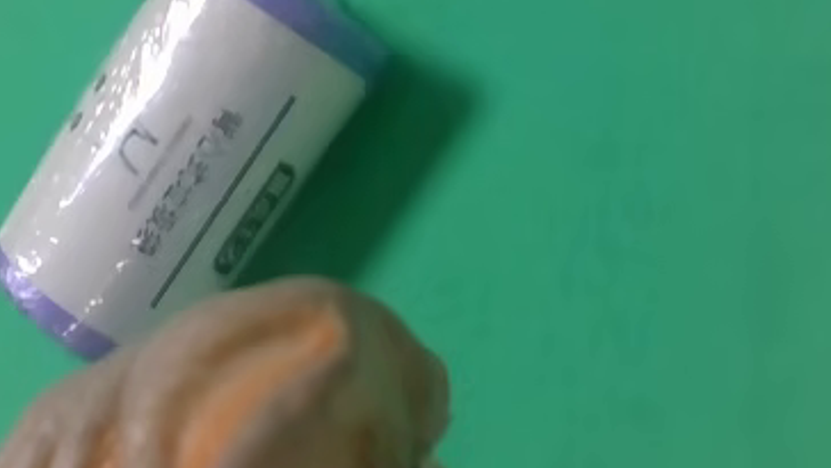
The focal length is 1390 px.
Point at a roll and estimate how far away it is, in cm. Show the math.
Position in the image: (236, 71)
Endpoints: (86, 94), (273, 224)
Span in the image = sqrt((273 - 86)**2 + (224 - 94)**2) = 228 px
Real span ~ 6.2 cm
Depth = focal length * real span / span in the image = 1390 * 6.2 / 228 = 37.8 cm
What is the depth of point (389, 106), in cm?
39.6
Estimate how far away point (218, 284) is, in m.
0.38
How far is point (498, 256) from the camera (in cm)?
36.0
